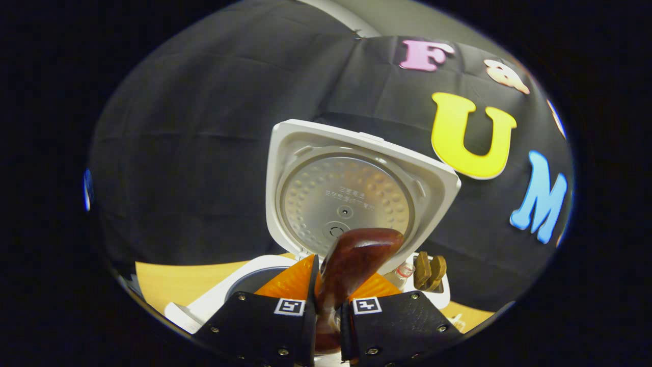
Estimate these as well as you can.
Q: Find the real distance, not the image one, between the point at 205,260 and the open lid at 351,193. (in inches)
A: 41.0 inches
Q: I want to know how far the dark wooden spoon at 356,255 is from the camera. (in inches)
A: 2.3 inches
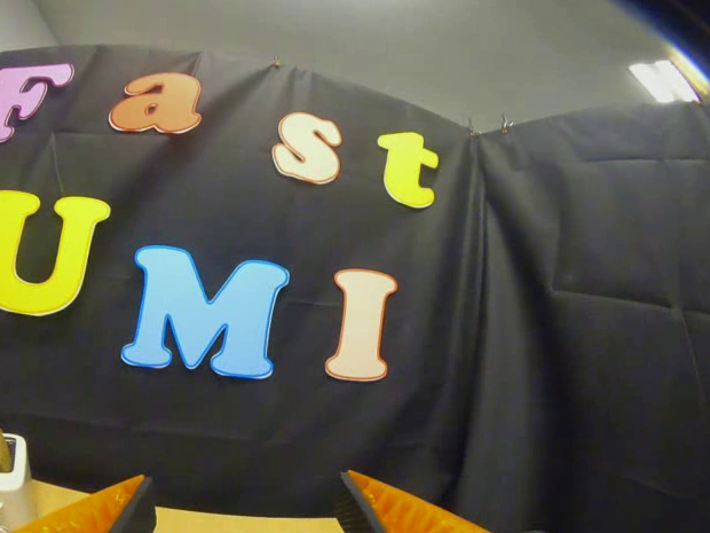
Q: Find the real distance, not the image one, between the point at 473,512 and the point at 91,94. (in inches)
A: 60.5 inches
Q: I want to know how far the point at 473,512 is from the camera. (in inches)
A: 27.7 inches
